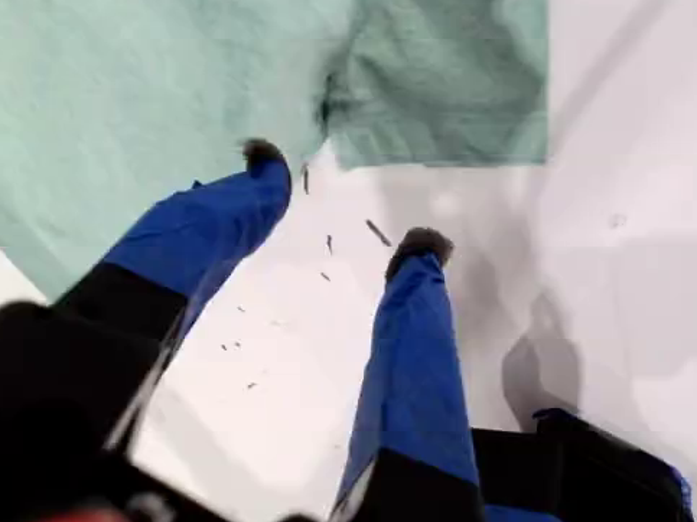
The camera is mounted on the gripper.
**From the camera's point of view, is the point at (691, 18) or the point at (390, 231) farther away?**
The point at (390, 231).

**Is it the case that the point at (478, 342) lies farther from the camera than the point at (579, 20)?**
Yes.

**How far from the camera would you say the sleeve at (435, 77) is?**
About 28.3 centimeters.

